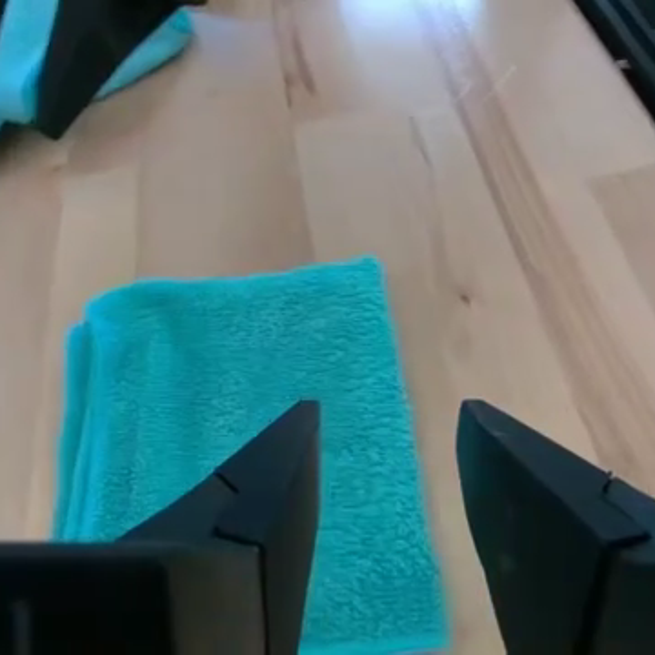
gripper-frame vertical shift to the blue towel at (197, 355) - 4.4 cm down
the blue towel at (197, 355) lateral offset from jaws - 7.2 cm to the left
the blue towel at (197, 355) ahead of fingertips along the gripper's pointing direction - 14.8 cm
